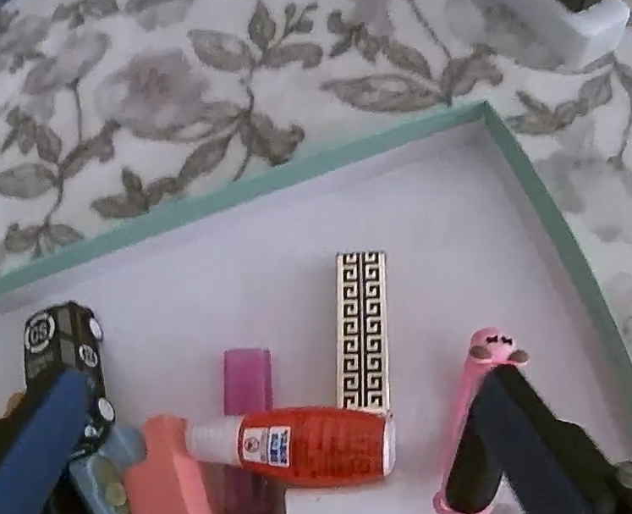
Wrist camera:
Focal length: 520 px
From where the picture was taken, the red glue bottle at (311, 443) is about 167 millimeters away.
Measured from the camera, the black toy car at (63, 343) is 197 millimeters away.
The z-distance from the camera to the surface at (189, 73) is 283 millimeters.
Comparing the surface at (413, 69) and the gold patterned bar at (363, 328), the more distant object is the surface at (413, 69).
Going straight from the teal-rimmed tray at (237, 193) to the gold patterned bar at (363, 328) covers 79 millimeters.
